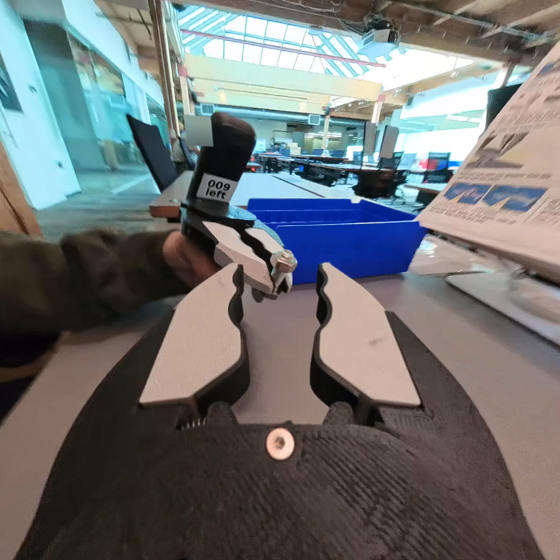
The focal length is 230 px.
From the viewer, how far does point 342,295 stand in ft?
0.33

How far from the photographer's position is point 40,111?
3527mm

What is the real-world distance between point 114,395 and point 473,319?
1.355 feet

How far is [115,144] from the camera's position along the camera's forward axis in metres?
4.85

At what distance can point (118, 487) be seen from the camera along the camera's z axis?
44 mm

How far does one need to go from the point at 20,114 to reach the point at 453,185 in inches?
203.60

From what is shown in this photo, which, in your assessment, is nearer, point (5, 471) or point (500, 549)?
point (500, 549)

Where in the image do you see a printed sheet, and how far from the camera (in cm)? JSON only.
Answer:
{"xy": [500, 187], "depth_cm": 33.1}

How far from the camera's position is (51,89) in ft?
12.40

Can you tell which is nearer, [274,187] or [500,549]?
[500,549]

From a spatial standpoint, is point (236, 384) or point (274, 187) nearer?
point (236, 384)

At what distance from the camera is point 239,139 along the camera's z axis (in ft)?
0.72

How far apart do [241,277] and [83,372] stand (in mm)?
211

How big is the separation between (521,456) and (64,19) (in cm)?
588.0

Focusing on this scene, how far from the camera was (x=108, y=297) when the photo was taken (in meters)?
0.25

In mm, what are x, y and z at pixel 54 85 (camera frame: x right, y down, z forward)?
(-3616, -3115, 3770)

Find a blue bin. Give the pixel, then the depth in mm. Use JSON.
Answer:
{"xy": [339, 236], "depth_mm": 355}

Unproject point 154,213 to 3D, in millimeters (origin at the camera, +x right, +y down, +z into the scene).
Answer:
(-350, -184, 654)

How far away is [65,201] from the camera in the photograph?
12.785 ft
